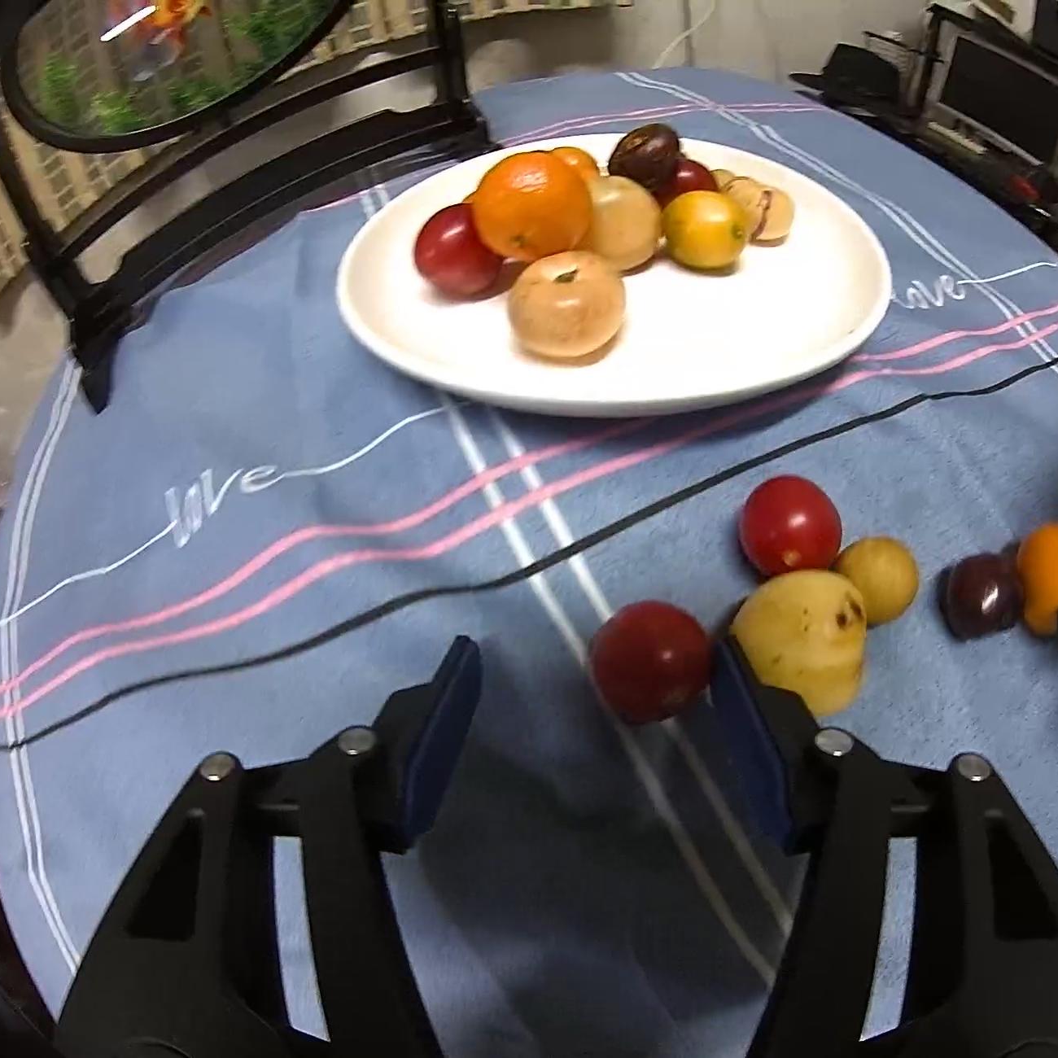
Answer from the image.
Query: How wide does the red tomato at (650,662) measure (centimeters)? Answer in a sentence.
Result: The physical width of the red tomato at (650,662) comes out to 2.9 cm.
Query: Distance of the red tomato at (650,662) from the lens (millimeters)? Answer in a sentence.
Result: Measured from the camera, the red tomato at (650,662) is 109 mm away.
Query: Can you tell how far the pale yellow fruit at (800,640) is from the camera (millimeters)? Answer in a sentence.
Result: The estimated depth of the pale yellow fruit at (800,640) from the camera is 104 mm.
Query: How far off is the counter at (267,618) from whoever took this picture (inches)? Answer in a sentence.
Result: In camera coordinates, the counter at (267,618) has a depth of 5.4 in.
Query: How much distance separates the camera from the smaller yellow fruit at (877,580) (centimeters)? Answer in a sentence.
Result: The distance between the lens and the smaller yellow fruit at (877,580) is 12.3 cm.
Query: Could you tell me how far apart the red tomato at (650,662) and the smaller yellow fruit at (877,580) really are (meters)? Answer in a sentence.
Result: The distance from the red tomato at (650,662) to the smaller yellow fruit at (877,580) is 0.070 m.
